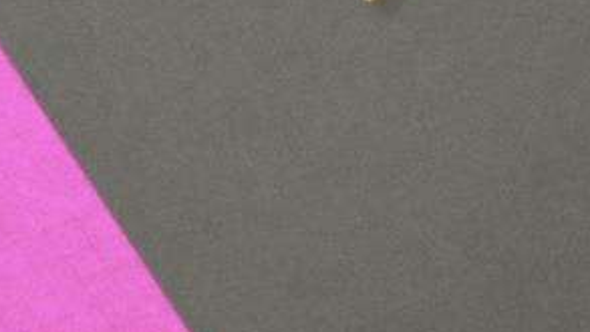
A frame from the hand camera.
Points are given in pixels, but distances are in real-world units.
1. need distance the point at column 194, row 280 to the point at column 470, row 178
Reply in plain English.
It comes to 170 mm.
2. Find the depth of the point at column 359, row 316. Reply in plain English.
Its depth is about 482 mm.
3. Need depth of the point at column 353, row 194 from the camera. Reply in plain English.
Estimated at 440 mm.
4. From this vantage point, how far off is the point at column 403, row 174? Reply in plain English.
Somewhere near 433 mm.
